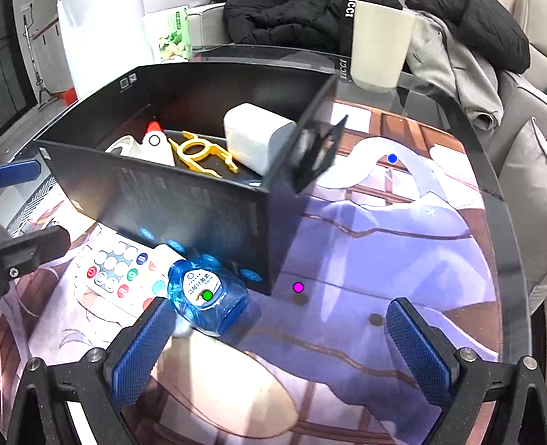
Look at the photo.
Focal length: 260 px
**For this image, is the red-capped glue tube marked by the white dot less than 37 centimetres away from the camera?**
Yes

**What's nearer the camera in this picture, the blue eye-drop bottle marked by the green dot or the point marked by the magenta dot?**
blue eye-drop bottle marked by the green dot

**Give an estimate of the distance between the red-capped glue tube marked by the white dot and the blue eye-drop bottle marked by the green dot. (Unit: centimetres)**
14.2

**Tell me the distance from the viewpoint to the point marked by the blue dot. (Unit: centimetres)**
20.4

